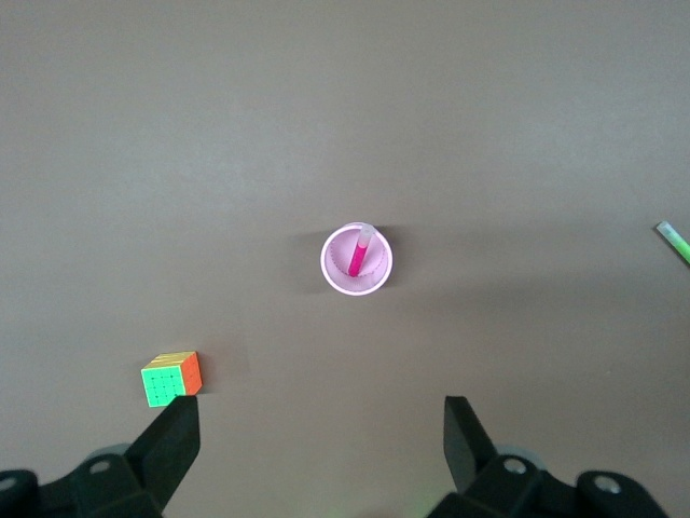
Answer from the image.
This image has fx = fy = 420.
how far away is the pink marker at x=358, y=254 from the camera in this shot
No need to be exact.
22 inches
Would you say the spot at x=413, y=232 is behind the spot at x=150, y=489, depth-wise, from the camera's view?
yes
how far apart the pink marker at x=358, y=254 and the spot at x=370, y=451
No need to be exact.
13 inches
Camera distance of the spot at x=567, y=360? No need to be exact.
25 inches
